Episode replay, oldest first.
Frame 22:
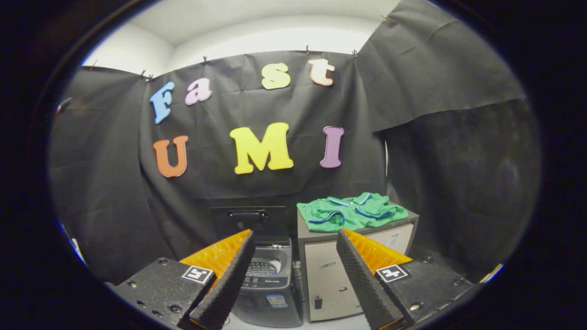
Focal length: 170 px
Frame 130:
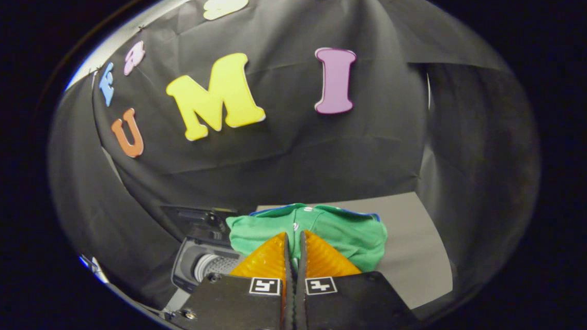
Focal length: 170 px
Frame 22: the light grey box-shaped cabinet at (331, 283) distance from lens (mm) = 435
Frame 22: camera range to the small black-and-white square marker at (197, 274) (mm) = 59
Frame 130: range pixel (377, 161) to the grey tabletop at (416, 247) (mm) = 495
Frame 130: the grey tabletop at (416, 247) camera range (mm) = 194
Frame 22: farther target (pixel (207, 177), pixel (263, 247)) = pixel (207, 177)
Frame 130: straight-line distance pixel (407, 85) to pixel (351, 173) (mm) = 480
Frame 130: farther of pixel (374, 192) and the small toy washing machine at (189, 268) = pixel (374, 192)
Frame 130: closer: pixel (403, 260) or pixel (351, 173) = pixel (403, 260)
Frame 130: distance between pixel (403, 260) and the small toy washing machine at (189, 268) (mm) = 707
